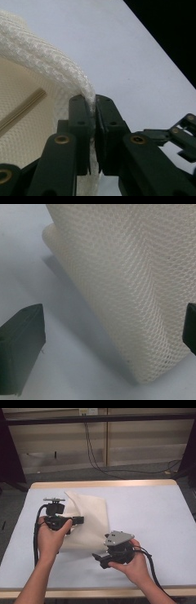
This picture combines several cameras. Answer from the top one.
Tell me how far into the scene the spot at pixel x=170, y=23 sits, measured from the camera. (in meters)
0.612 meters
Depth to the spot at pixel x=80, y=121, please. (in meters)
0.082 meters
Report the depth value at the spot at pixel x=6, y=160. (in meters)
0.185 meters
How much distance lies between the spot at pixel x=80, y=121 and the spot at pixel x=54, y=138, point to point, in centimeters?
1.5 centimeters
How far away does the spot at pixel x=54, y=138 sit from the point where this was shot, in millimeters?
71 millimeters
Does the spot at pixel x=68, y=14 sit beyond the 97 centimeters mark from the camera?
No
